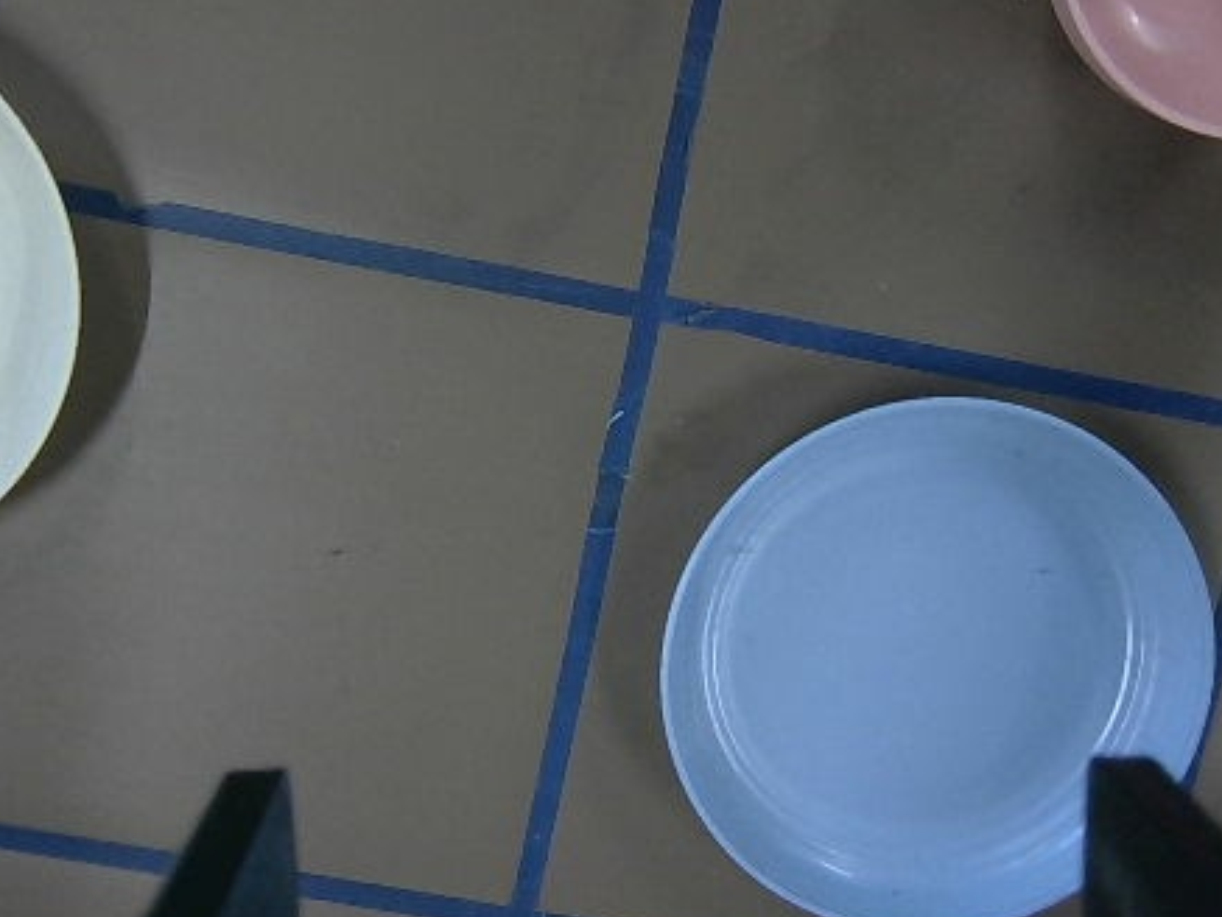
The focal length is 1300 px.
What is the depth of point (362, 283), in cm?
46.6
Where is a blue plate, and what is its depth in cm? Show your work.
Location: (943, 605)
Endpoints: (742, 866), (1121, 458)
Span in pixels = sqrt((1121 - 742)^2 + (866 - 458)^2) = 557 px
Actual span: about 20.2 cm
Depth = focal length * actual span / span in pixels = 1300 * 20.2 / 557 = 47.1 cm
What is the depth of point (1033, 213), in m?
0.472
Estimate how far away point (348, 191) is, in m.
0.462
